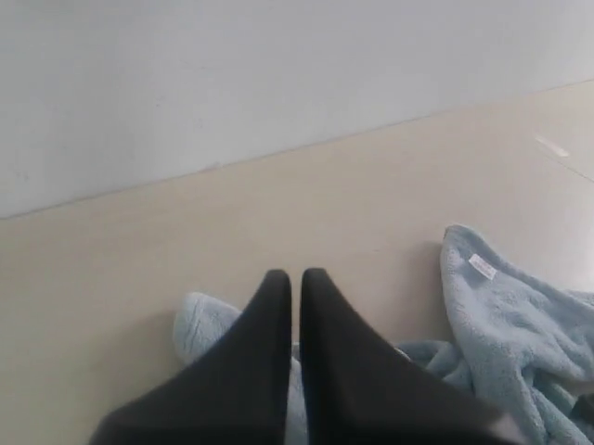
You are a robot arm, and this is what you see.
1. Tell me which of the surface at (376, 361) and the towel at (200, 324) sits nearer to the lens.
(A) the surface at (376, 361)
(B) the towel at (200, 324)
A
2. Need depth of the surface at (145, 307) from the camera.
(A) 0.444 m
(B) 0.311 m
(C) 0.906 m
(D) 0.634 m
A
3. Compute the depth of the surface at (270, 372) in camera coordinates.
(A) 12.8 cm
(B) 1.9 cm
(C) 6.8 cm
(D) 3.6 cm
C
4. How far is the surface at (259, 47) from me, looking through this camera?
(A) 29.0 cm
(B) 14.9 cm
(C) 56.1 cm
C
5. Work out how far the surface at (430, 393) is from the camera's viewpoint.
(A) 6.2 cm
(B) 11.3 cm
A
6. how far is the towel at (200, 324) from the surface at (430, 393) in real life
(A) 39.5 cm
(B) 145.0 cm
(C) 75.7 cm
A
